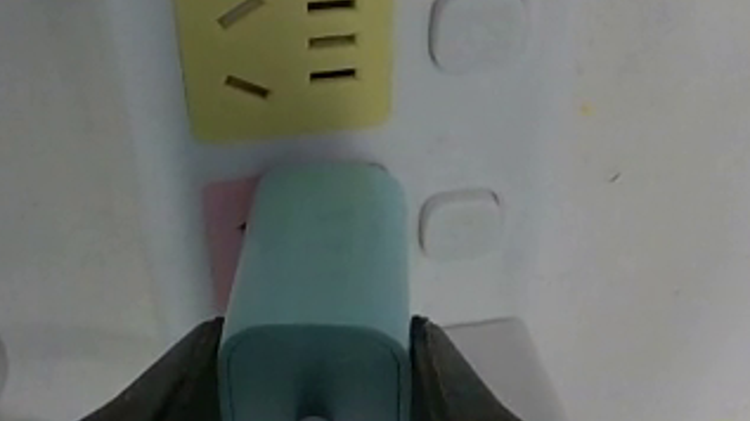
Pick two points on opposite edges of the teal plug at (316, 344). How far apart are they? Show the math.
Real size ≈ 2.6 cm
Opposite edges: (223, 344), (408, 344)
Size in the image = 408 - 223 = 185 px
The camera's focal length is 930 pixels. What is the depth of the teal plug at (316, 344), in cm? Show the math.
Depth = focal length · real size / size in the image = 930 · 2.6 / 185 = 13.1 cm
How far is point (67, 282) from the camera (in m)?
0.20
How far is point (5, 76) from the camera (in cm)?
17.0
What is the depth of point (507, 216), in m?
0.21
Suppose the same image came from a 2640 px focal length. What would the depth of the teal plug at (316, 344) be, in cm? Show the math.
Depth = focal length · real size / size in the image = 2640 · 2.6 / 185 = 37.1 cm
